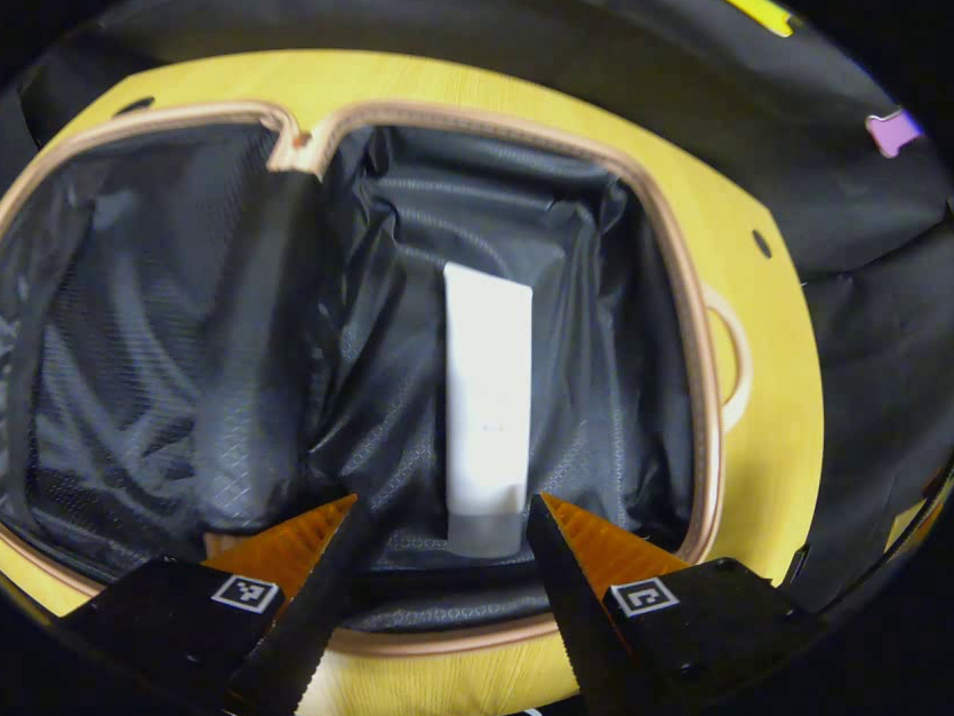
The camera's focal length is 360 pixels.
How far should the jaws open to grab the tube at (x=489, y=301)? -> 42 mm
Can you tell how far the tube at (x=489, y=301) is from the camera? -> That's 197 mm.
